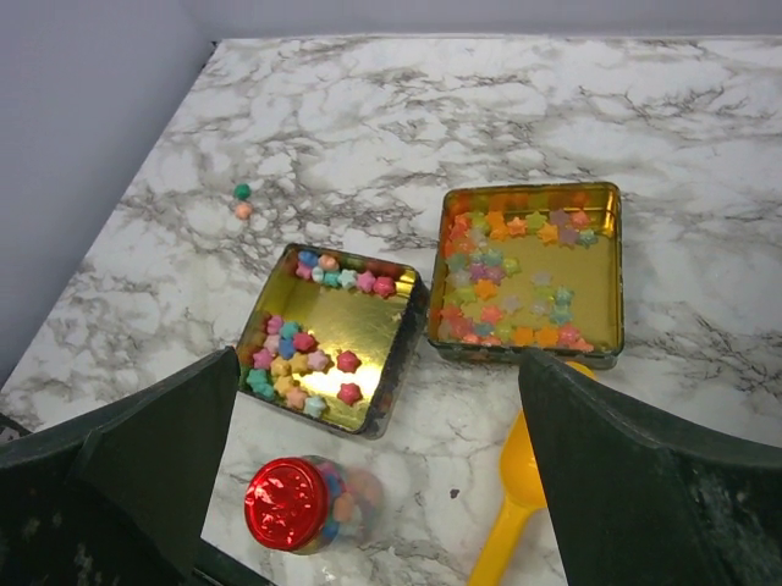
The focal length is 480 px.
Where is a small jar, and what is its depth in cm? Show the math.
Position in the image: (308, 503)
Edges: (303, 554), (322, 458)
Span in the image = √((322 - 303)² + (554 - 458)²) = 98 px
Actual span ≈ 6.9 cm
Distance from the camera = focal length × actual span / span in the image = 480 × 6.9 / 98 = 33.8 cm
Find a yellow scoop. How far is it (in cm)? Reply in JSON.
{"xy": [519, 476], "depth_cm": 38.1}
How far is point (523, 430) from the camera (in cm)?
39.1
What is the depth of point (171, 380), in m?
0.115
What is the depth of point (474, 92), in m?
0.620
